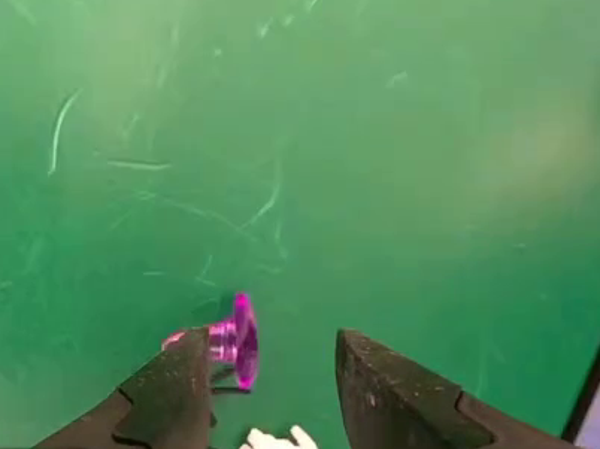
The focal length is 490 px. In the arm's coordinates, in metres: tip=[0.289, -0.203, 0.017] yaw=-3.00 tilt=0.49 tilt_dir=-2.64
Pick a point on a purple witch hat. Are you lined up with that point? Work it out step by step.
Purple witch hat: pixel (235, 343)
Where the gripper would land: (253, 336)
Error right in the picture ≈ -0.004 m
Error up in the picture ≈ -0.001 m
Picture right, in the arm's axes = (cos(yaw), sin(yaw)) = (cos(-3.00), sin(-3.00)) = (-0.990, -0.141)
Picture up, in the arm's axes = (-sin(yaw), cos(yaw)) = (0.141, -0.990)
Move = error right · picture right + error up · picture up = -0.004 · (-0.990, -0.141) + (-0.001) · (0.141, -0.990) = (0.004, 0.002) m
Target = tip + move = (0.289, -0.203) + (0.004, 0.002) = (0.293, -0.201) m
Distance to move = √(0.004² + 0.002²) = 0.004 m
Lined up (within 0.02 m)? 0.004 < 0.02, so yes
